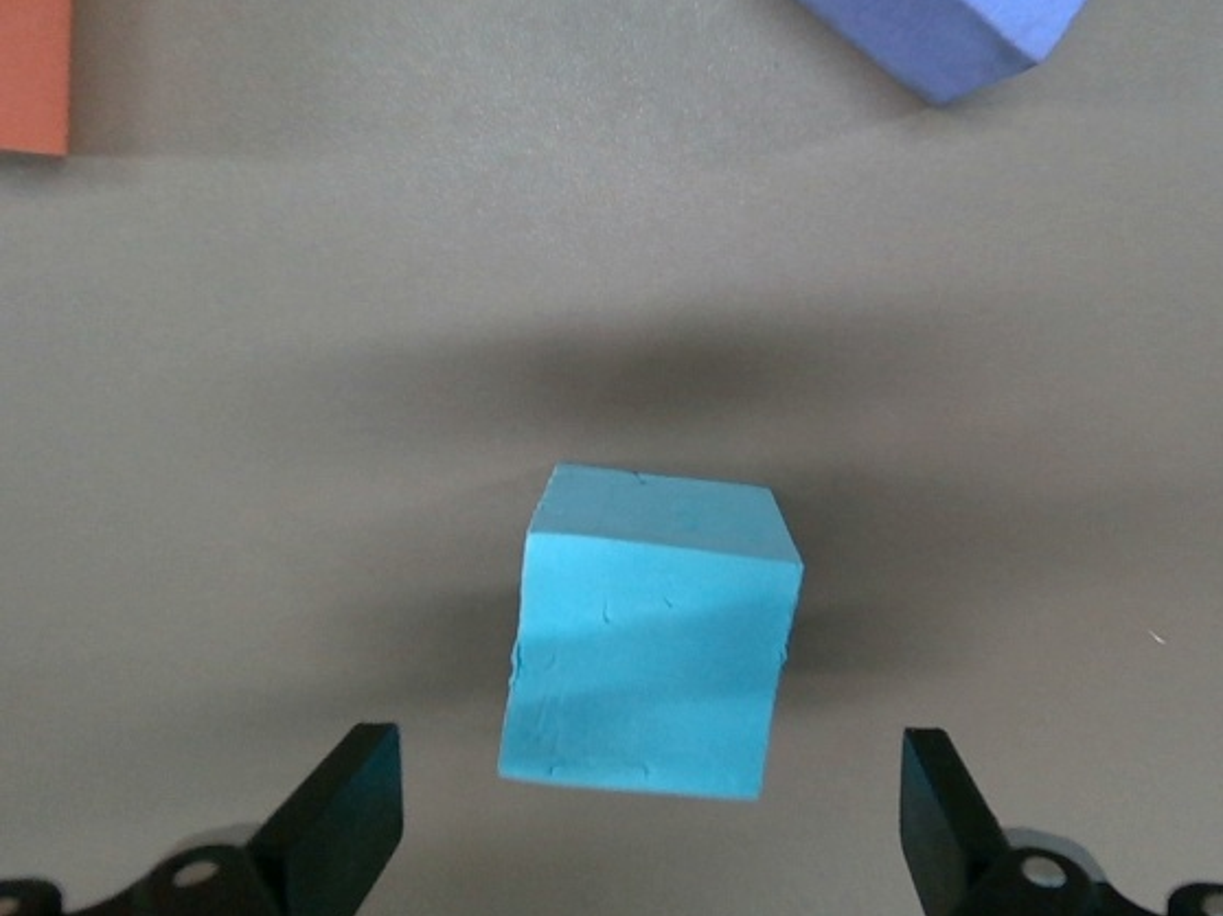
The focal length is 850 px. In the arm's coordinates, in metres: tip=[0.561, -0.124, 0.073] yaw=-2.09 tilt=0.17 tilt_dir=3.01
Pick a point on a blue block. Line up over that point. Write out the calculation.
Blue block: at (660, 581)
Where the gripper would land: (654, 679)
Error right in the picture: about 0.002 m
Error up in the picture: about 0.023 m
Picture right, in the arm's axes = (cos(yaw), sin(yaw)) = (cos(-2.09), sin(-2.09)) = (-0.496, -0.868)
Picture up, in the arm's axes = (-sin(yaw), cos(yaw)) = (0.868, -0.496)
Move = error right * picture right + error up * picture up = 0.002 * (-0.496, -0.868) + 0.023 * (0.868, -0.496) = (0.019, -0.013) m
Target = tip + move = (0.561, -0.124) + (0.019, -0.013) = (0.580, -0.137) m
Length of the move = sqrt(0.019^2 + (-0.013)^2) = 0.023 m
Lined up before the move (within 0.02 m)? 0.023 >= 0.02, so no
